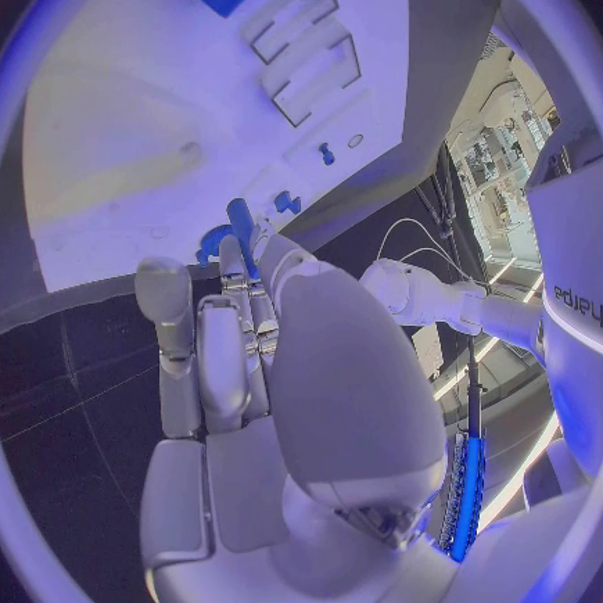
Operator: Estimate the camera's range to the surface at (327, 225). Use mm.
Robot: 523
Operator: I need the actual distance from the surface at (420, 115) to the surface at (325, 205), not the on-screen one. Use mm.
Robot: 235
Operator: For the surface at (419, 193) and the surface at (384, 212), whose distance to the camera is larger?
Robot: surface at (384, 212)
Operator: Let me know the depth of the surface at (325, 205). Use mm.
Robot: 380
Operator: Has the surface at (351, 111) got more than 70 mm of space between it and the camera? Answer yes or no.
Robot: Yes
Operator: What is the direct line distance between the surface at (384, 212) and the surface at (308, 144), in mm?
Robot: 681
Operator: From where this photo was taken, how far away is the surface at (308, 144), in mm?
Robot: 182
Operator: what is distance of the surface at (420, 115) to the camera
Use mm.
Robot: 194
